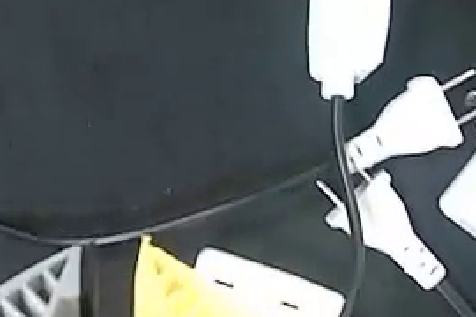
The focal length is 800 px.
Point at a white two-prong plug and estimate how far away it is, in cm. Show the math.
Pixel: (418, 122)
Opposite edges: (406, 87), (424, 153)
Size in the image = √((424 - 406)² + (153 - 87)²) = 68 px
Actual size ≈ 2.2 cm
Distance = focal length × actual size / size in the image = 800 × 2.2 / 68 = 25.9 cm
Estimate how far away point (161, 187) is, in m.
0.27
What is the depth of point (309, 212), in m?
0.27
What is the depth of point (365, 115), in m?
0.27
